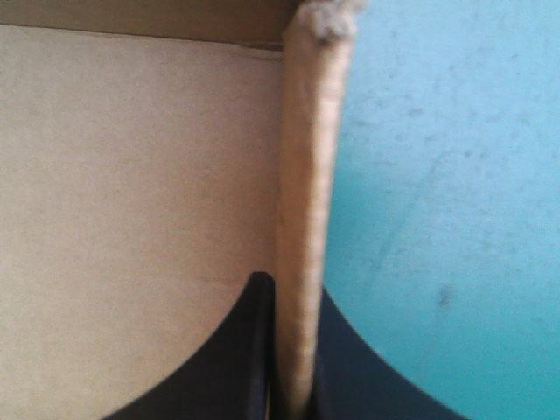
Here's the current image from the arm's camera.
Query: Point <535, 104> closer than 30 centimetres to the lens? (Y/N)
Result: Y
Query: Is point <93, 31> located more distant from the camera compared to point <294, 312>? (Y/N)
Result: Y
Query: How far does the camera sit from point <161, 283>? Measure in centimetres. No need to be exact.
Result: 17 centimetres
